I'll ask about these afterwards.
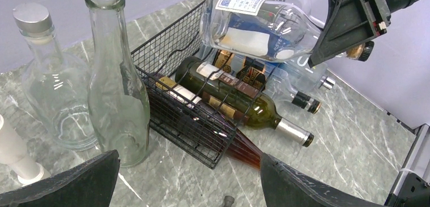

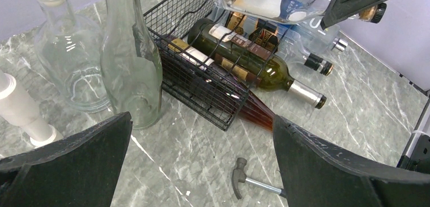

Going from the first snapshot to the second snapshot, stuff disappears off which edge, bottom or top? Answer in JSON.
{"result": "top"}
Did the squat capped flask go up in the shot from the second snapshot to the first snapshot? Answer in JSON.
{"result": "no"}
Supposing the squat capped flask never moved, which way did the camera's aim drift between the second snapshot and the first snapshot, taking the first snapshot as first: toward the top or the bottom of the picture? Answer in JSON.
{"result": "the bottom"}
